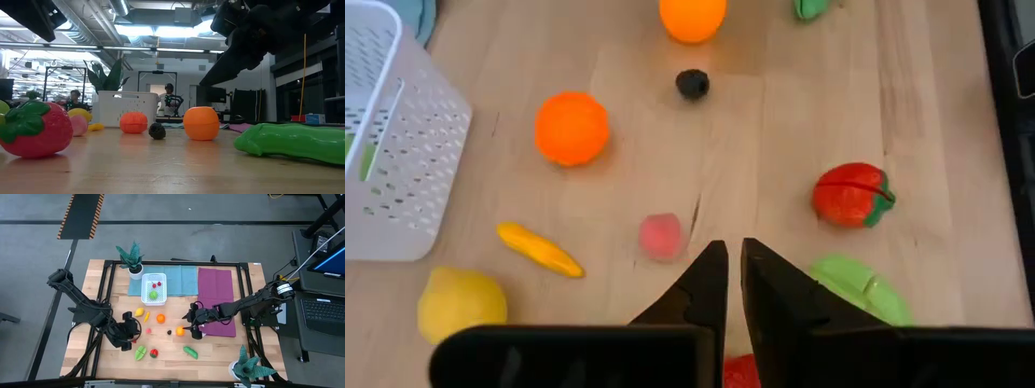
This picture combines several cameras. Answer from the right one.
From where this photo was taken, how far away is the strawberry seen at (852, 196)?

217 millimeters

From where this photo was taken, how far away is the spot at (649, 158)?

263 millimeters

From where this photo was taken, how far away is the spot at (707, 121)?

273 millimeters

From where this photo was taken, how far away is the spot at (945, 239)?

246 millimeters

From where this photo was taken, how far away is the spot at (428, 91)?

212 millimeters

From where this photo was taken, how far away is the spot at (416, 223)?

216 millimeters

